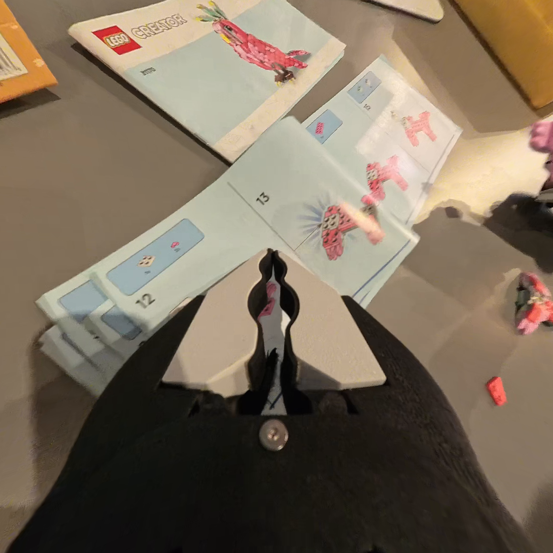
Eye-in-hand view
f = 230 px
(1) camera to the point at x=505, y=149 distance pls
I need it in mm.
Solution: It's about 289mm away.
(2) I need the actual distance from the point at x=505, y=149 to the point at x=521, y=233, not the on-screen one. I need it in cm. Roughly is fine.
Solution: Straight line: 12cm.
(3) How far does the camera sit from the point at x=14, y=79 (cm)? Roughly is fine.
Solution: The point at x=14, y=79 sits about 12cm away.
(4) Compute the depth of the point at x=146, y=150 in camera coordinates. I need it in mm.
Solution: The depth is 149mm.
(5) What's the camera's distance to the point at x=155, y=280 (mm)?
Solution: It's about 129mm away.
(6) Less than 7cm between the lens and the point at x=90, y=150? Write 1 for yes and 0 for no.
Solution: 0
